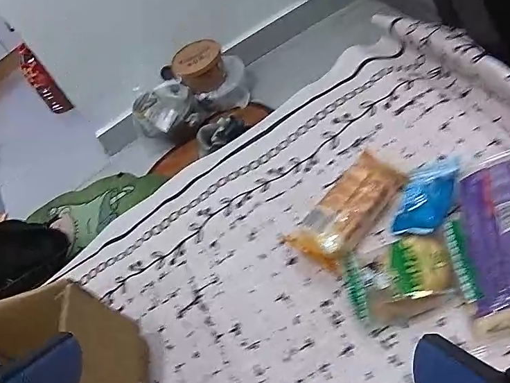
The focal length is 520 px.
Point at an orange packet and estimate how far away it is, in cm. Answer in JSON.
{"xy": [364, 191], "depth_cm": 36.5}
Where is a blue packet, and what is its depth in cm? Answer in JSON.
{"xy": [429, 194], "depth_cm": 33.7}
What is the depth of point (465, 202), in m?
0.33
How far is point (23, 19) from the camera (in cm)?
116.6
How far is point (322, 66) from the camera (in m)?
1.32
